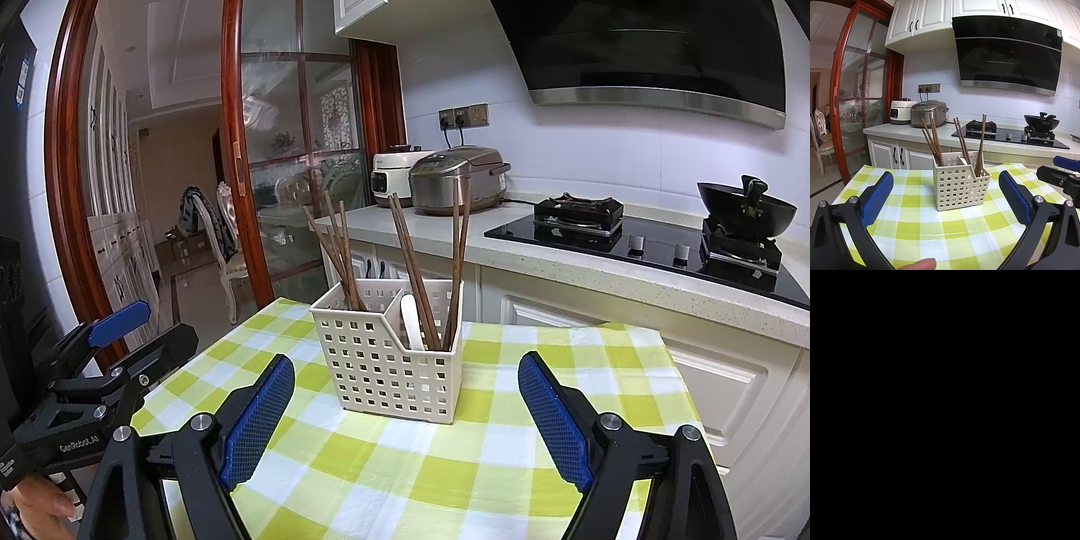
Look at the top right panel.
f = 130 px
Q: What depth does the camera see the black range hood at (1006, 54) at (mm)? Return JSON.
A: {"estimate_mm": 772}
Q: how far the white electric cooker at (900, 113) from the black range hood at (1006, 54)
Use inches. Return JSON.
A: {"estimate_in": 41.0}
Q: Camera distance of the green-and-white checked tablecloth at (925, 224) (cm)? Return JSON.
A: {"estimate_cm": 26.4}
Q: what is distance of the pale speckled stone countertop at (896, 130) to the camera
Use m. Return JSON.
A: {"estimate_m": 0.907}
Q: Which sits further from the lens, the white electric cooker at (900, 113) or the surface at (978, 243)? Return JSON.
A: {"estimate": "white electric cooker at (900, 113)"}
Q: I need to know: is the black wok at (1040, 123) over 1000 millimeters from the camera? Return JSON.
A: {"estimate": false}
